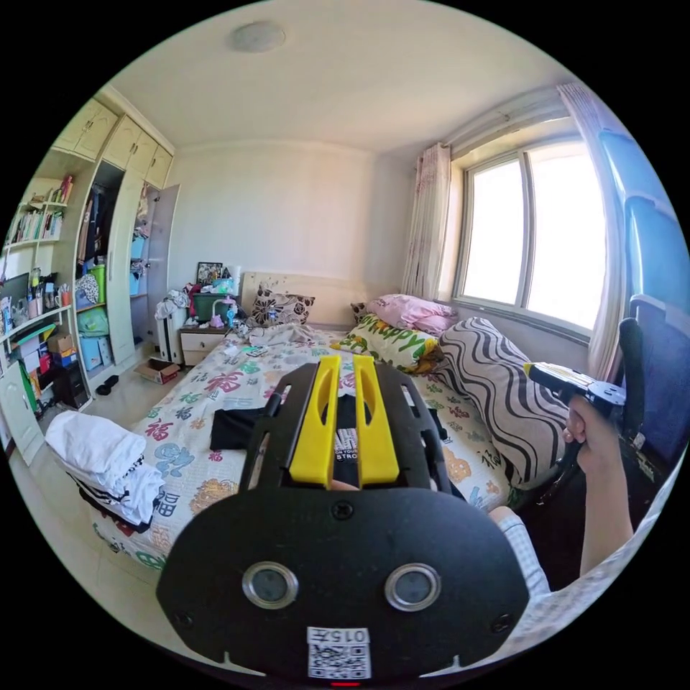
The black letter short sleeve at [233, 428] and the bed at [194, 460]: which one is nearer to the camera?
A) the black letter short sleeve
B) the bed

B

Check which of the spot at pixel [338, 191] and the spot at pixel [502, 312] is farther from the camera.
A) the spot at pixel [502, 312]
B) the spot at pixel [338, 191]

B

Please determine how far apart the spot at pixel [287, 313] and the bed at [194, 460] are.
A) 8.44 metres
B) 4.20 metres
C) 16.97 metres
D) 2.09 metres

D

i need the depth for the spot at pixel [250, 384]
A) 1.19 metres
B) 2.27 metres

A

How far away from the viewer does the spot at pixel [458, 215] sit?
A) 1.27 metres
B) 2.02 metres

B

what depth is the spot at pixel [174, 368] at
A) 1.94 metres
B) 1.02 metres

A

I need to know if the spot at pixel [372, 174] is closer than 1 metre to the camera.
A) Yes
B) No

B

